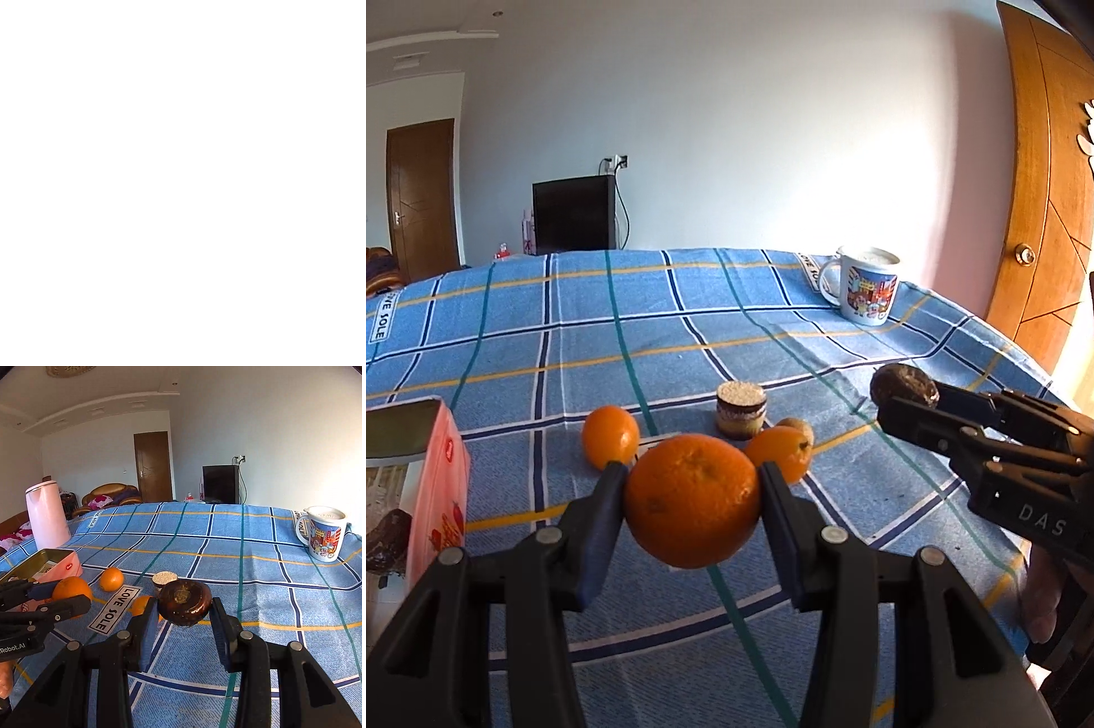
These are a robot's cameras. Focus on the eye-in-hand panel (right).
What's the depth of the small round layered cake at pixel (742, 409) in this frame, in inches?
around 8.4 in
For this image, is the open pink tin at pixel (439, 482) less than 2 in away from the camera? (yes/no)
no
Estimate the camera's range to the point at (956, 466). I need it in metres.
around 0.114 m
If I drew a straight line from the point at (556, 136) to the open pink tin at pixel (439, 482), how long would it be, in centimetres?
around 235.9 cm
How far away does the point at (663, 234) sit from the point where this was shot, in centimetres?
around 152.3 cm
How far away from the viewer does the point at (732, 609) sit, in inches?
around 4.8 in
